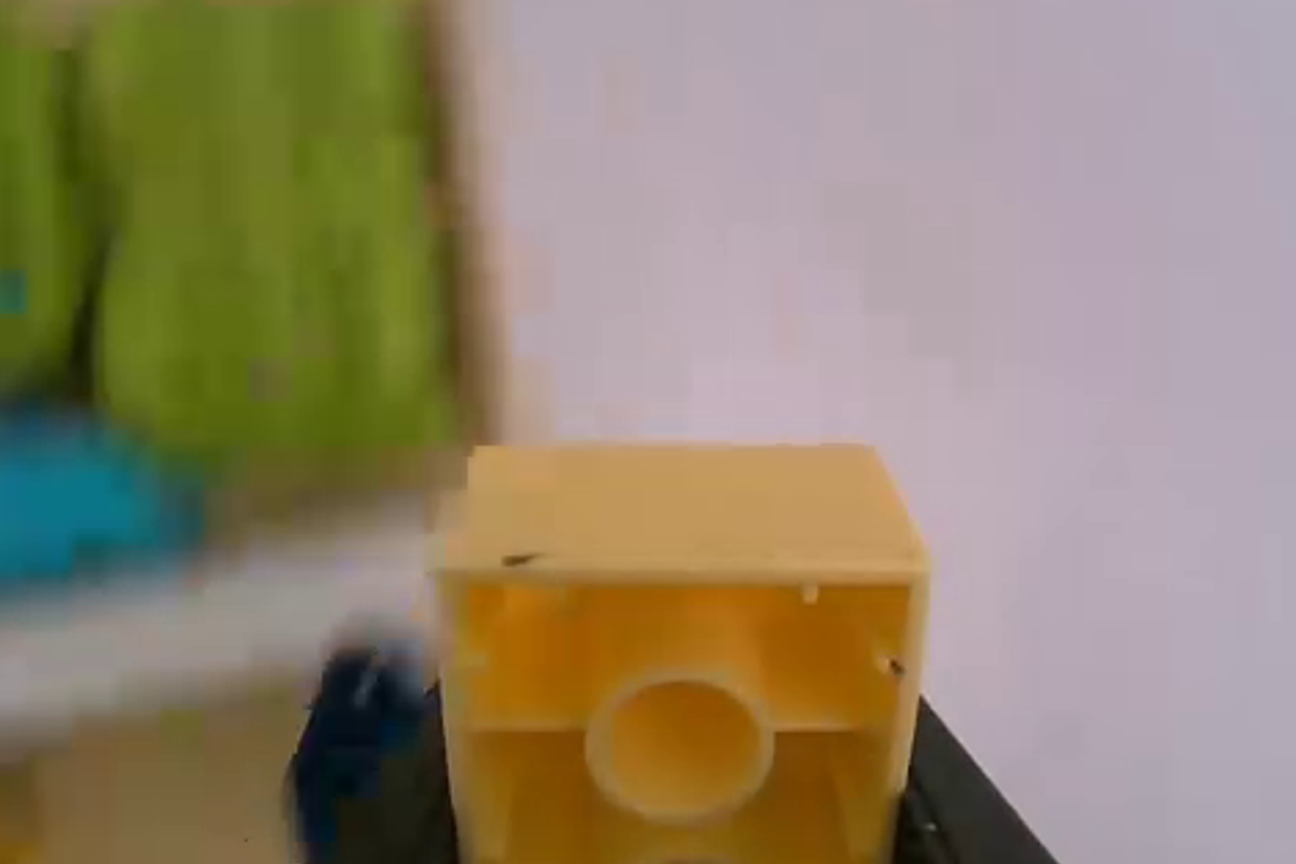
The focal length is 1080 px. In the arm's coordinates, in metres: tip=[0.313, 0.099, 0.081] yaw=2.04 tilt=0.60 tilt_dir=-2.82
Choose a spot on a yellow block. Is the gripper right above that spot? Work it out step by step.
Yellow block: pixel (681, 524)
Spot straight below the gripper: (673, 757)
Error right in the picture ≈ -0.002 m
Error up in the picture ≈ 0.020 m
Picture right, in the arm's axes = (cos(yaw), sin(yaw)) = (cos(2.04), sin(2.04)) = (-0.452, 0.892)
Picture up, in the arm's axes = (-sin(yaw), cos(yaw)) = (-0.892, -0.452)
Move = error right · picture right + error up · picture up = -0.002 · (-0.452, 0.892) + 0.020 · (-0.892, -0.452) = (-0.017, -0.011) m
New position = tip + move = (0.313, 0.099) + (-0.017, -0.011) = (0.296, 0.088) m
Distance to move = √((-0.017)² + (-0.011)²) = 0.02025 m
Lined up (within 0.02 m)? 0.02025 ≥ 0.02, so no
